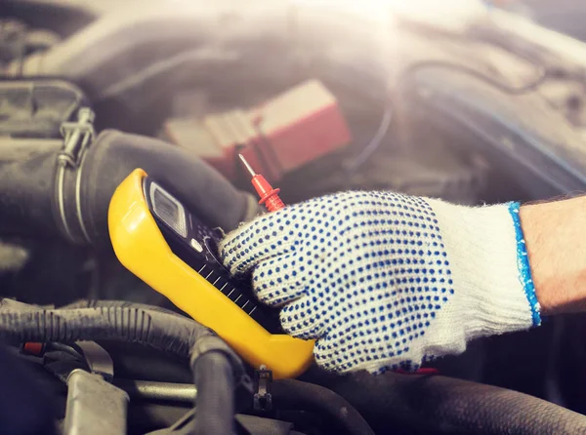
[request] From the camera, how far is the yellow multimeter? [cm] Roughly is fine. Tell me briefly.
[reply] Roughly 43cm from the viewpoint.
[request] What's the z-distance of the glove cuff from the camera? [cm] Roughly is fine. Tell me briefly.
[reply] The camera is 46cm from the glove cuff.
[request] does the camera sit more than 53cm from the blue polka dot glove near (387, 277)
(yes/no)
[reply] no
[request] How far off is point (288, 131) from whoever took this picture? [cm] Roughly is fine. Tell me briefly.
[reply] 68cm or so.
